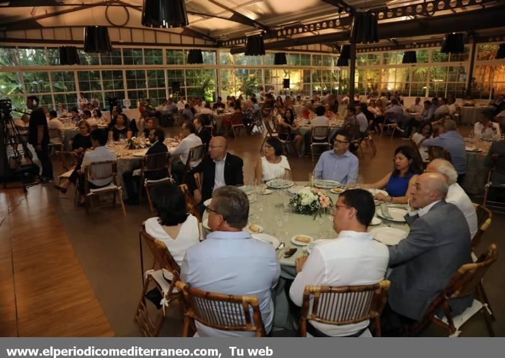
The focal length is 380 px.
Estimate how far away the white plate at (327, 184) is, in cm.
380.8
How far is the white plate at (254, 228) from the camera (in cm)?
279.5
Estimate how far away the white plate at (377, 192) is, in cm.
355.5
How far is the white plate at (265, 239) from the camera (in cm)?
260.5
